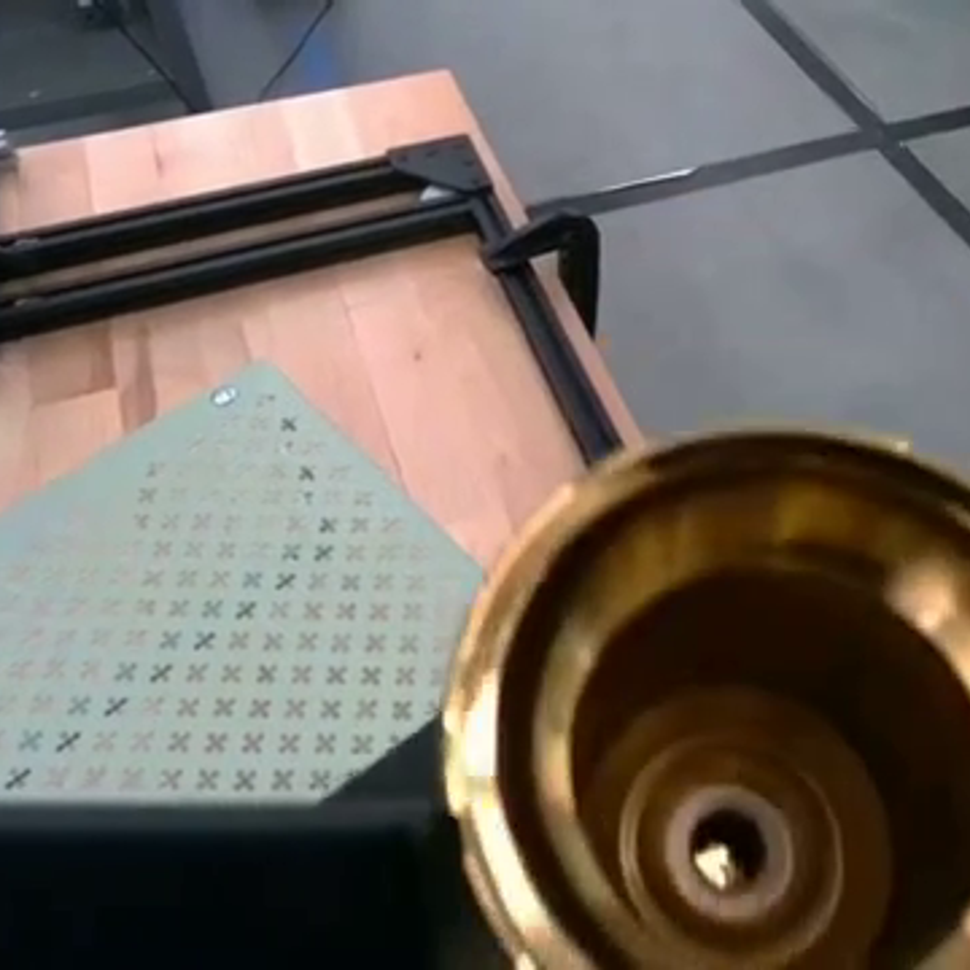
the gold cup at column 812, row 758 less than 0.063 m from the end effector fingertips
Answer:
Yes.
